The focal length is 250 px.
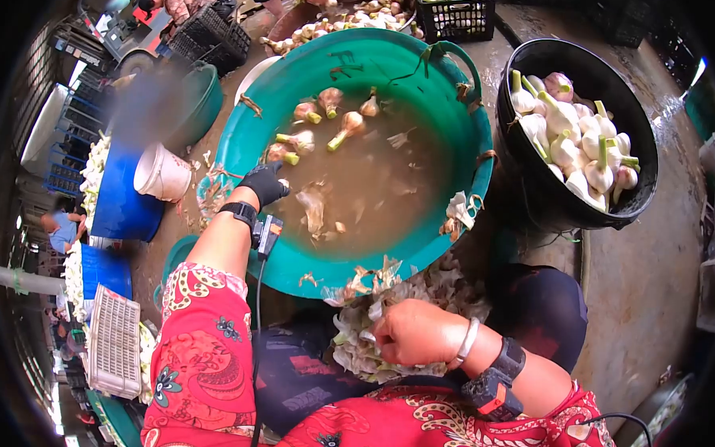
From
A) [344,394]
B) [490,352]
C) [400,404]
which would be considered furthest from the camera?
[344,394]

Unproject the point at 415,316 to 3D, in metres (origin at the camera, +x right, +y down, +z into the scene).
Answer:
(0.059, 0.094, 0.231)

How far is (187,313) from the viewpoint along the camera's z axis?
16.6cm

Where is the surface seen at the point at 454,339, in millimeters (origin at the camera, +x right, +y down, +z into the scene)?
(92, 111, 202)

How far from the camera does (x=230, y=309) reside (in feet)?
0.70

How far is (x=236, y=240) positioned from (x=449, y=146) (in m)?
0.38

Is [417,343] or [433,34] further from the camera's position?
[433,34]

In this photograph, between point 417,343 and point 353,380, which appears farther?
point 353,380

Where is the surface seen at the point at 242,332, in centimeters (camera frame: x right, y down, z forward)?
(-11.6, 11.0, 21.1)

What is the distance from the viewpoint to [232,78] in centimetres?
110.2

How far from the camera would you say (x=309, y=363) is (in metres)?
0.39

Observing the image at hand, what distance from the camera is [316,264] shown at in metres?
0.46

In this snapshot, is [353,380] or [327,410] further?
[353,380]

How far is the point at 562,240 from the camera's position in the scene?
539mm

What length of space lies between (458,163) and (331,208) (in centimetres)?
25.6

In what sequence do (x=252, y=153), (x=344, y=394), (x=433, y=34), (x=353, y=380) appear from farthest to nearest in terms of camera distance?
(x=433, y=34)
(x=252, y=153)
(x=353, y=380)
(x=344, y=394)

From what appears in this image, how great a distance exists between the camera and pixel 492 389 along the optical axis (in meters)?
0.15

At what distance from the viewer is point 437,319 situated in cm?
22.4

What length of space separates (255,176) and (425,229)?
31.0cm

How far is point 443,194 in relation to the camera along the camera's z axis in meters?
0.42

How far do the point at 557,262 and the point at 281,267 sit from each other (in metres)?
0.74

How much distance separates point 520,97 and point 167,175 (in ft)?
4.28

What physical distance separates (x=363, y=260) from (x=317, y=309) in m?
0.30
